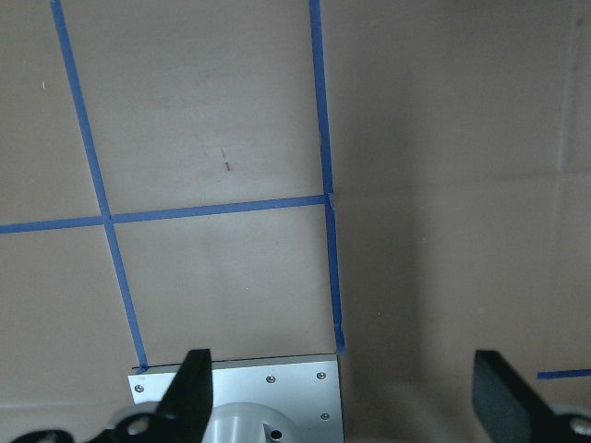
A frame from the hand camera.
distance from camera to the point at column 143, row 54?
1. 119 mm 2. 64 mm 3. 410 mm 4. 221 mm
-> 3.
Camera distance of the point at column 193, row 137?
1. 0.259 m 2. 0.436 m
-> 2.
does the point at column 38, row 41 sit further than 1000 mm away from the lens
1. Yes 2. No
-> 2.
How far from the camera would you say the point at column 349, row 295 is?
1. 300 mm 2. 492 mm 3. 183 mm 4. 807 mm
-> 2.
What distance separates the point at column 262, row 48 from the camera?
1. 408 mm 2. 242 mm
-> 1.
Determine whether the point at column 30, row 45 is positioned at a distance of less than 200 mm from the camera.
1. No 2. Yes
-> 1.
